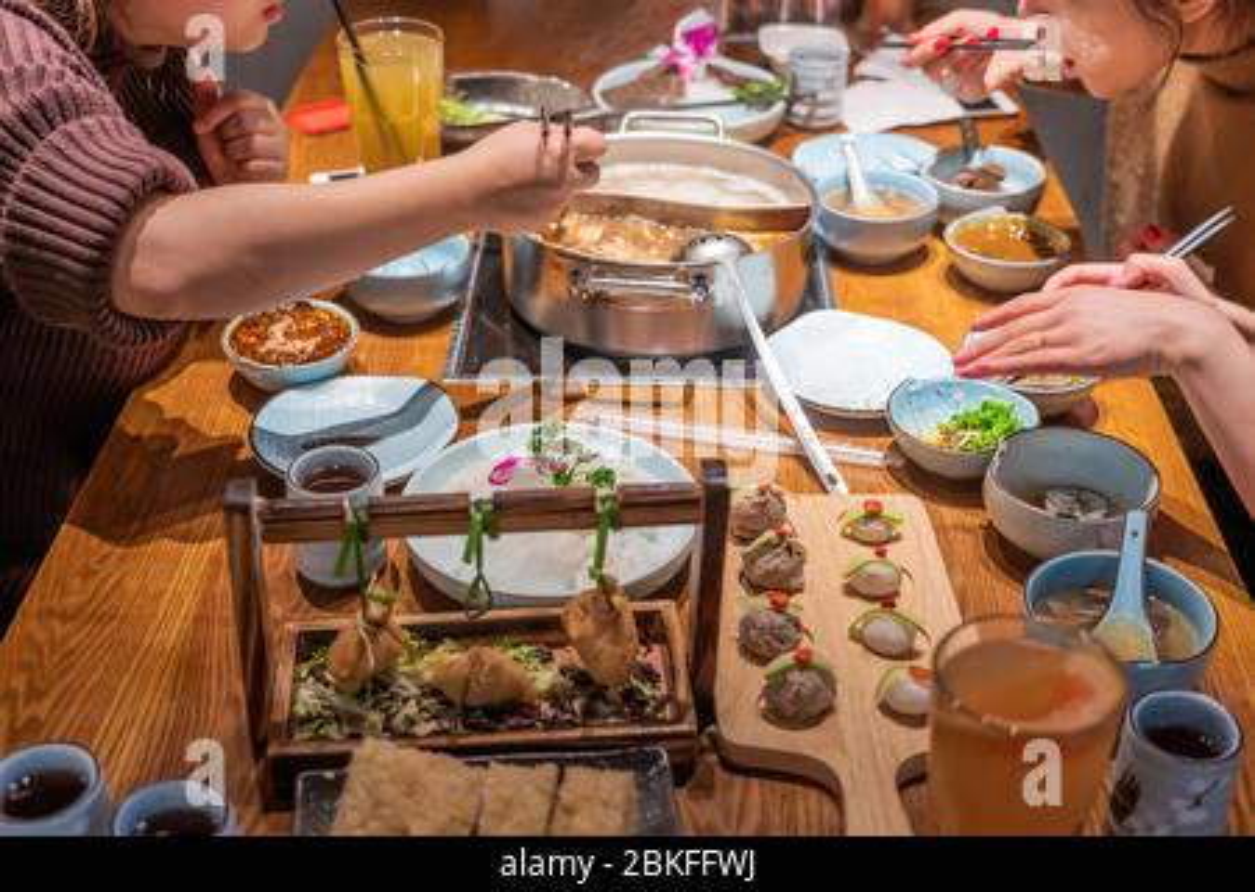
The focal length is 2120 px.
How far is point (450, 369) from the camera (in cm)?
181.2
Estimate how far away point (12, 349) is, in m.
1.72
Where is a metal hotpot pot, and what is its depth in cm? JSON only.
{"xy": [665, 285], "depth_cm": 175.3}
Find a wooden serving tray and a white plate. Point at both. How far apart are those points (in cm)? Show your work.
Wooden serving tray: at (483, 742), depth ≈ 138.4 cm
White plate: at (548, 550), depth ≈ 157.5 cm
Difference in the image plane ≈ 12.1 cm
Depth difference = 157.5 − 138.4 = 19.1 cm
Total distance = √(difference in the image plane² + depth difference²) = √(12.1² + 19.1²) = 22.6 cm
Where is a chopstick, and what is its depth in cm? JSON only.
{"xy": [734, 439], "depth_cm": 173.5}
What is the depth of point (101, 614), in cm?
153.8
